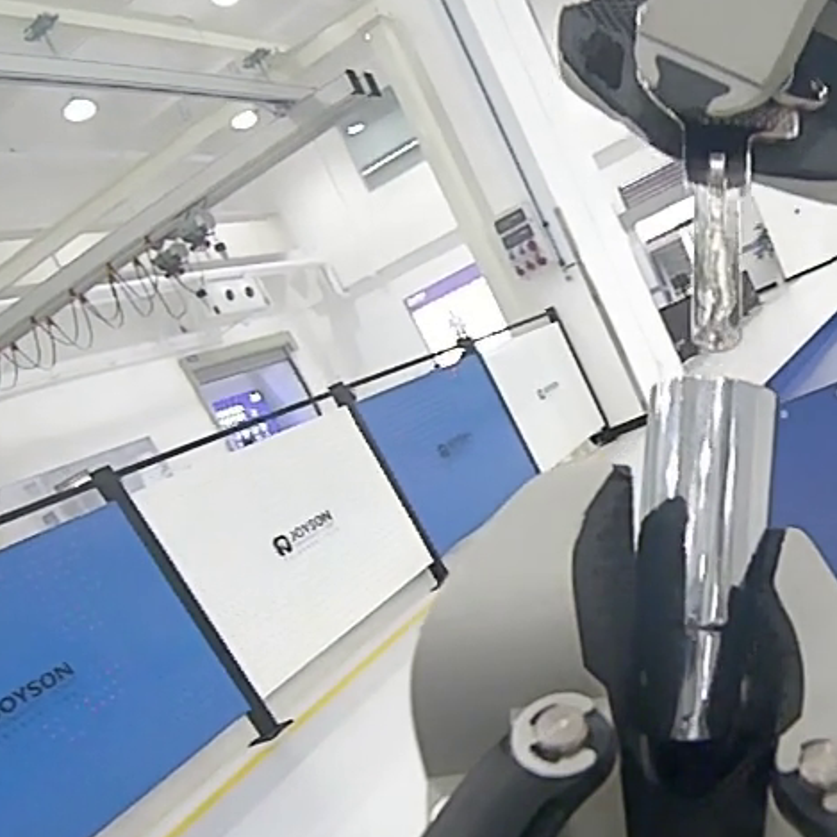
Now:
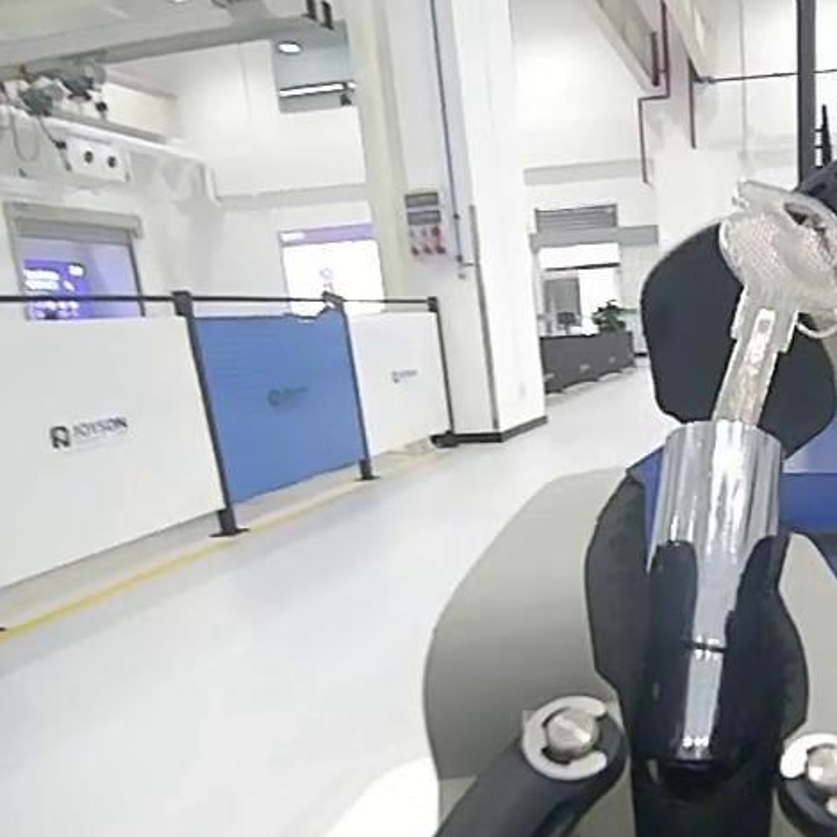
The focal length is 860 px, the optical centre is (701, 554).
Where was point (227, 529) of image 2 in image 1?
[442, 579]
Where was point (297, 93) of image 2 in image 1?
[376, 168]
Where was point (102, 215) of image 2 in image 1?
[258, 341]
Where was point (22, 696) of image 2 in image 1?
[323, 773]
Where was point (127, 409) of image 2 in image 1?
[328, 502]
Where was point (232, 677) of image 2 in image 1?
hidden
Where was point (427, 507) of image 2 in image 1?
hidden
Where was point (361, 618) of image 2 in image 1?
hidden
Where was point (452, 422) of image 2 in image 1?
[605, 417]
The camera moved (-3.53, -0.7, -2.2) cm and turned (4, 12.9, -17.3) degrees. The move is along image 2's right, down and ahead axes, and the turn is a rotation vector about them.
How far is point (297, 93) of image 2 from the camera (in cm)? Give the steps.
In image 1: (376, 168)
Lens distortion: too large to triangulate
Estimated depth ~ 581.2 cm
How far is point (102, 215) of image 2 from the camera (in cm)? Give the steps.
In image 1: (258, 341)
Lens distortion: too large to triangulate
Estimated depth ~ 559.8 cm
